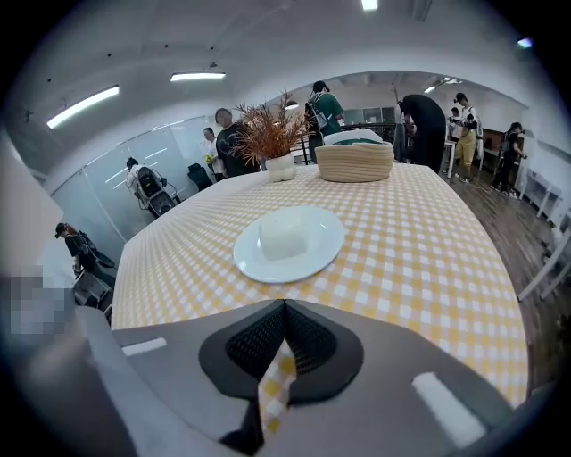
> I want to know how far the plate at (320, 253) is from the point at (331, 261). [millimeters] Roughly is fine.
19 millimetres
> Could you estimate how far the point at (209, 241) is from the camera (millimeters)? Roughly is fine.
248 millimetres
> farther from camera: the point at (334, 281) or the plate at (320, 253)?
The plate at (320, 253)
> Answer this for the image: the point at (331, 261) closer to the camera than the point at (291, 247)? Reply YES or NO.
YES
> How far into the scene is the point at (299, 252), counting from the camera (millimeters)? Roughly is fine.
163 millimetres
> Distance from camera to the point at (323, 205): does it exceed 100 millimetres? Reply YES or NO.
YES
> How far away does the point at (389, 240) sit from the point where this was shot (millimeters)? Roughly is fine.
141 millimetres
